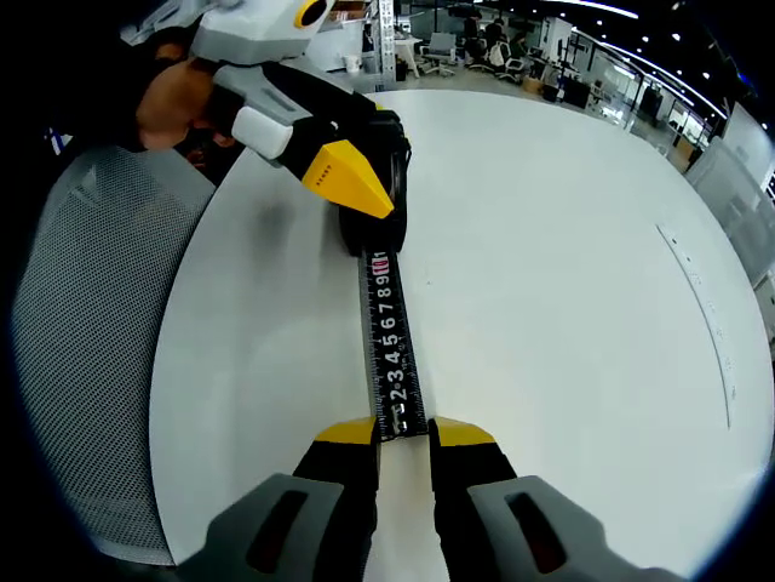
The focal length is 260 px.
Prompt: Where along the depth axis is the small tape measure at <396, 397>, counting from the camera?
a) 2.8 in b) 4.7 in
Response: b

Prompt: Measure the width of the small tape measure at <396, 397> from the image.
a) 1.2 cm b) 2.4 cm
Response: b

